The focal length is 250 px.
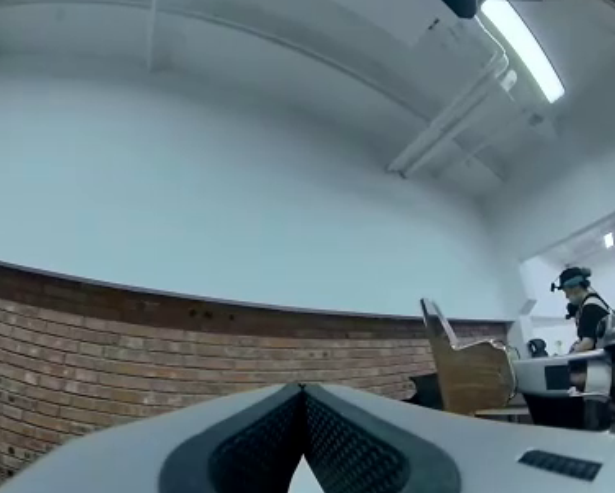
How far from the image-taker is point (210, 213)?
129.8cm

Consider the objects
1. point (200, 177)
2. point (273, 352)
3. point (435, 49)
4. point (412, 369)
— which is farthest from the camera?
point (435, 49)

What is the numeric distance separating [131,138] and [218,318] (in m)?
1.201

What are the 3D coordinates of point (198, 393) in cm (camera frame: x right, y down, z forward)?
(-51.4, 68.6, 99.2)

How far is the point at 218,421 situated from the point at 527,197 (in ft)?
13.565

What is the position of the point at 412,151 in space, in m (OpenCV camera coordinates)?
(1.014, -0.929, 2.216)

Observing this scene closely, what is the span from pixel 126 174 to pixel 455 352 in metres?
1.566

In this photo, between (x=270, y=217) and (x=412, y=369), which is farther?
(x=412, y=369)

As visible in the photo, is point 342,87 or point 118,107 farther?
point 342,87

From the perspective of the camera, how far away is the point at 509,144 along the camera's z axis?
2.625m

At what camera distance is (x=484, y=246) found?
2793mm

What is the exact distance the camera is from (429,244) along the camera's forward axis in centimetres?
214.1

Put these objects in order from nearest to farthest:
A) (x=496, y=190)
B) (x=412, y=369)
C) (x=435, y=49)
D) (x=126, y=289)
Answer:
(x=126, y=289)
(x=412, y=369)
(x=435, y=49)
(x=496, y=190)

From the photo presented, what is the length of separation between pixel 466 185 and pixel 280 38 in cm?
299.0

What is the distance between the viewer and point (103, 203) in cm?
104.2

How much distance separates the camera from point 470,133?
99.01 inches

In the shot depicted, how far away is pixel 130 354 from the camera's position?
0.935m

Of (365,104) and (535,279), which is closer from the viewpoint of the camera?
(365,104)

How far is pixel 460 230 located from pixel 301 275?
7.247ft

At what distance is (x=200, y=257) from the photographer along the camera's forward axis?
3.827 ft

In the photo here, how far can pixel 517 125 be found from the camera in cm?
233.6

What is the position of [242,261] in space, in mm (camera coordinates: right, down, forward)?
(-338, 75, 1263)

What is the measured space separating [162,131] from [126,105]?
1.229ft
